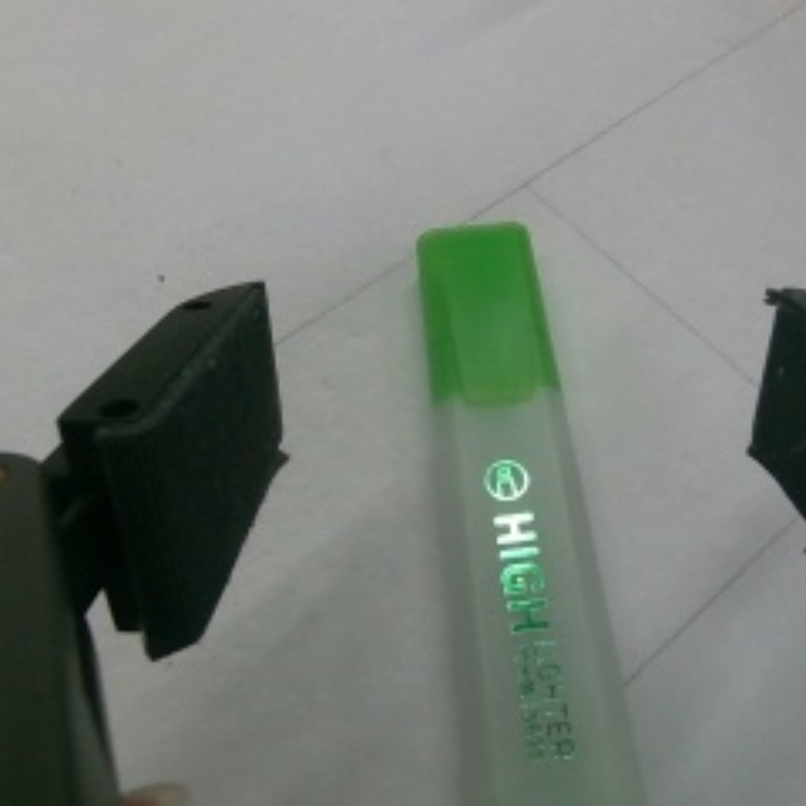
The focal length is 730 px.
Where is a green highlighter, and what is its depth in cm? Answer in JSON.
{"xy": [542, 686], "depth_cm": 11.0}
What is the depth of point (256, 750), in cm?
11.8
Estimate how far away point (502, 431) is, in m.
0.13
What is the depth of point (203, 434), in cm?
8.5
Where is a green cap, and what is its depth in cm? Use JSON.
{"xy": [488, 327], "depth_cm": 14.0}
